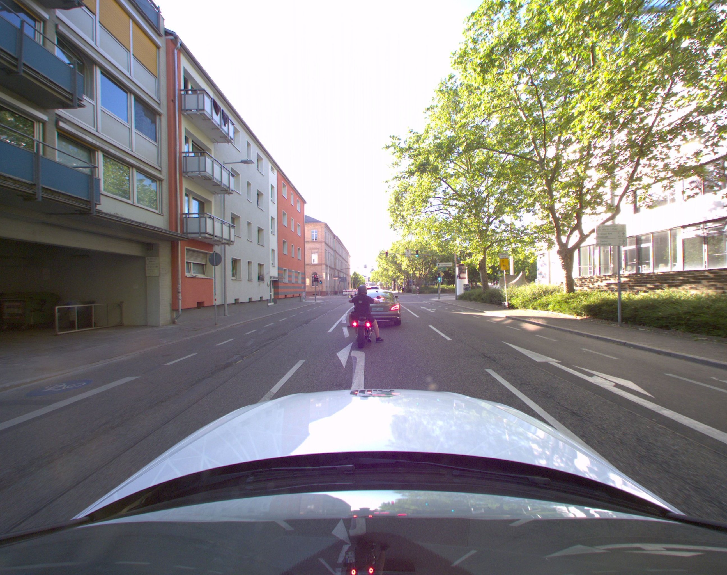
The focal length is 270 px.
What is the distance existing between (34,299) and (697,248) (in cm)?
3685

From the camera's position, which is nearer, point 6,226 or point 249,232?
point 6,226

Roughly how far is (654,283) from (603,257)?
1352 centimetres

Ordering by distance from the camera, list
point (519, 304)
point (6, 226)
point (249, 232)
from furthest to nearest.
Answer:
point (249, 232), point (519, 304), point (6, 226)

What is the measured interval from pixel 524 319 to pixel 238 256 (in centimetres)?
1647

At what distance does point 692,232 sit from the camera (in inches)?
754

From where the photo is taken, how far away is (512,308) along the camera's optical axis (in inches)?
652

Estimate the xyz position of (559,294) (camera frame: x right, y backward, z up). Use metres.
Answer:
(9.38, -13.35, -0.42)

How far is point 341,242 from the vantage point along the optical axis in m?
71.7

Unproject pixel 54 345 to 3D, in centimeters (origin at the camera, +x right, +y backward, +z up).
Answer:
(-880, -762, -164)

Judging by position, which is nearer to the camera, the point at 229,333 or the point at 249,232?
the point at 229,333

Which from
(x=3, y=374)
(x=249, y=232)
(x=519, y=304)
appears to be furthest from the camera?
(x=249, y=232)

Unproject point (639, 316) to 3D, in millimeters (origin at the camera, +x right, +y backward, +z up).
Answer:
(8991, -9040, -1008)

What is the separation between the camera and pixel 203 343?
27.3 feet

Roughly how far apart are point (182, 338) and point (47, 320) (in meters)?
6.52

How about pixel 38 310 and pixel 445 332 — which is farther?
pixel 38 310

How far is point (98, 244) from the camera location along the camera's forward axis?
30.2 feet

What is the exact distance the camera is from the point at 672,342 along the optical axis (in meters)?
6.89

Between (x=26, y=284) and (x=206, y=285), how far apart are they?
257 inches

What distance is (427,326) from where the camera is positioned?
10405mm

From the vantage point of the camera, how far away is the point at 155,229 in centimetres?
979

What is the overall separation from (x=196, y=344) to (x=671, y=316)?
14209 millimetres

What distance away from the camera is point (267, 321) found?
539 inches
